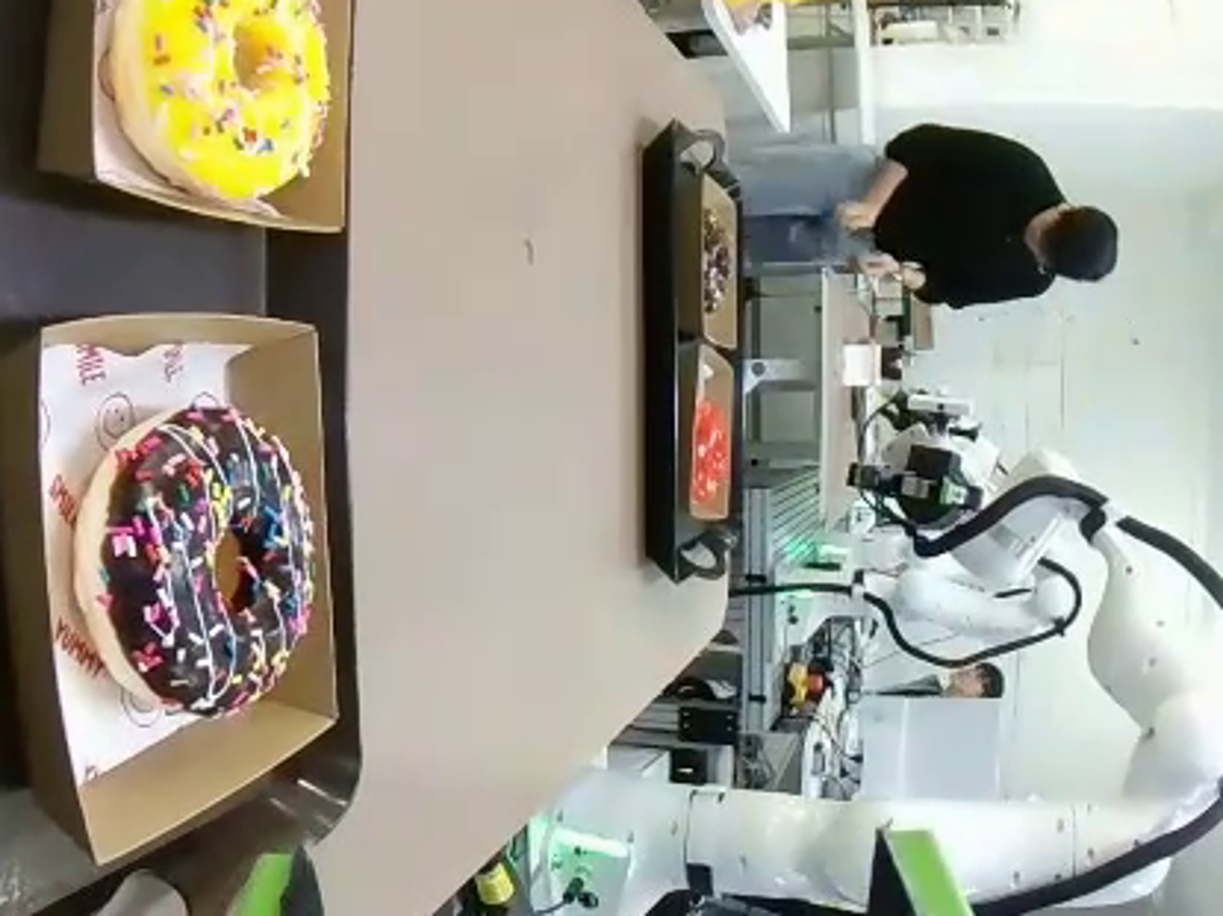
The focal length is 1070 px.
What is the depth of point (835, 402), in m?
2.530
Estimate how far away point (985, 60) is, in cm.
426.9
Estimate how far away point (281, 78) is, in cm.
32.0
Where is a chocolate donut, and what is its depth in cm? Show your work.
Location: (193, 478)
Opposite edges: (194, 407), (194, 711)
Size in pixels = 711 − 407 = 304 px
True size ≈ 9.0 cm
Depth = focal length × true size / size in pixels = 1070 × 9.0 / 304 = 31.7 cm
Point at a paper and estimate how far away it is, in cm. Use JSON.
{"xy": [95, 393], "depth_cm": 28.2}
